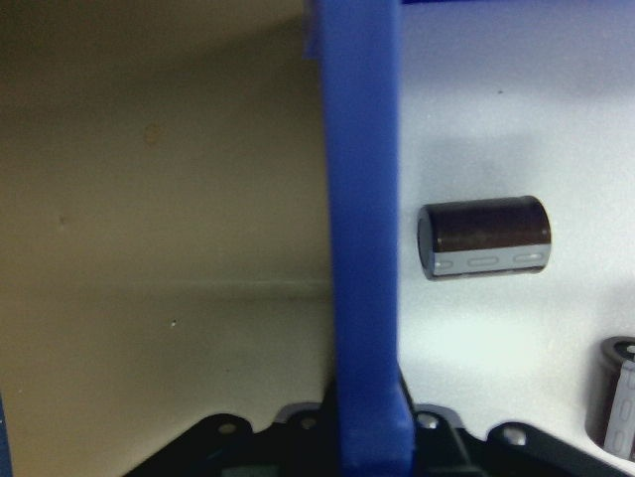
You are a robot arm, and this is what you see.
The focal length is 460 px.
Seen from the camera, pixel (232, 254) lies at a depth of 222 millimeters.
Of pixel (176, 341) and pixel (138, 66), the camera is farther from pixel (176, 341).
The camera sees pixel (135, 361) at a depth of 234 millimeters.
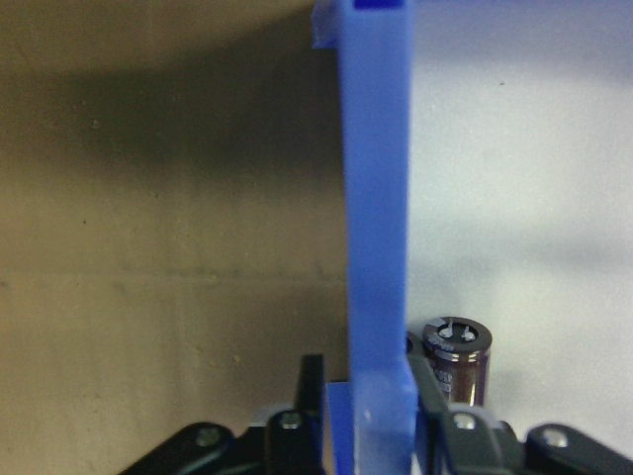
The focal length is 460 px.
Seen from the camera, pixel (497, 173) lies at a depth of 215 millimeters.
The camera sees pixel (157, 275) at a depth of 233 millimeters.
